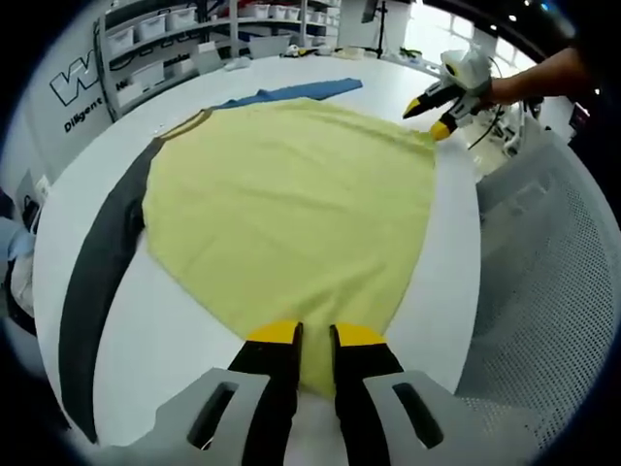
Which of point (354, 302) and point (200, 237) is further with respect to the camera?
point (200, 237)

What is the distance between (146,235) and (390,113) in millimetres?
444

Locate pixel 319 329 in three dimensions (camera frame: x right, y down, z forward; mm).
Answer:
(3, 62, 121)

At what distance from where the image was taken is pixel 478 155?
1966 mm

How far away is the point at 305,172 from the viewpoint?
0.209 metres

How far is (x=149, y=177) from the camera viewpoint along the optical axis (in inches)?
8.01

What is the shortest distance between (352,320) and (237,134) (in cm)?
27.3

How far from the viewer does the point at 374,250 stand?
0.515ft

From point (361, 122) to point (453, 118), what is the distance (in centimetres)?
15.5

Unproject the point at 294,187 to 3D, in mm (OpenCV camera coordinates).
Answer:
(-20, -43, 194)

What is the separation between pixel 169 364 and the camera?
0.095m

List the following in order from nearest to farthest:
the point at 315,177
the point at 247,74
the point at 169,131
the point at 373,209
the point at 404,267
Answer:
1. the point at 404,267
2. the point at 373,209
3. the point at 315,177
4. the point at 169,131
5. the point at 247,74

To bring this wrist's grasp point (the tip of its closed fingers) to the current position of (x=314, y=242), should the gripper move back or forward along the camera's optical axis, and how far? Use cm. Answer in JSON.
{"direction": "forward", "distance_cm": 3.5}

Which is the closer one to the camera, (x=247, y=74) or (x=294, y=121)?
(x=294, y=121)

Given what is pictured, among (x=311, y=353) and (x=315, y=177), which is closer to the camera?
(x=311, y=353)

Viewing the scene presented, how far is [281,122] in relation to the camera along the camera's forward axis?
0.281 metres

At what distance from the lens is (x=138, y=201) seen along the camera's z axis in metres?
0.174

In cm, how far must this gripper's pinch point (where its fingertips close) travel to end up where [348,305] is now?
2.6

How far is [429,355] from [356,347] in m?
0.073

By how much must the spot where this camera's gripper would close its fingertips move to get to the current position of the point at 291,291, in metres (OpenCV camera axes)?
(-0.013, -0.010, 0.011)

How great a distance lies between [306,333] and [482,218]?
247 millimetres

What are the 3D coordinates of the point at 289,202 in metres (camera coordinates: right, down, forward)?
(-0.023, -0.027, 0.183)

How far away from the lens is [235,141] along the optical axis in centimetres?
24.5

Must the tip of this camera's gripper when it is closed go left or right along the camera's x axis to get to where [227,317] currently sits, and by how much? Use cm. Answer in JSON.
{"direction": "left", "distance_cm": 5.6}

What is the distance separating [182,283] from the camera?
132mm

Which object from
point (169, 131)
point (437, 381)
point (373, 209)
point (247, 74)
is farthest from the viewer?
point (247, 74)

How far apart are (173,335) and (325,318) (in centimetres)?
11.1
